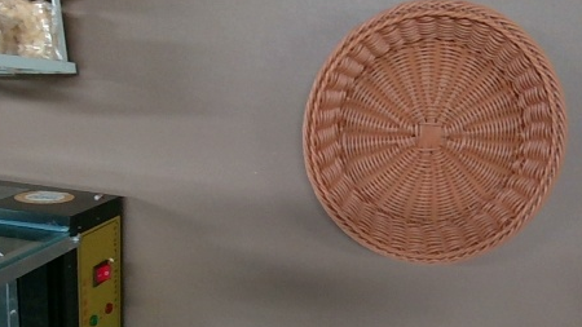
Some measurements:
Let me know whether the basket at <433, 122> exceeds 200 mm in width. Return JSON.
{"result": true}
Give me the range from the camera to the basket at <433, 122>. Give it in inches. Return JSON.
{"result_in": 23.4}
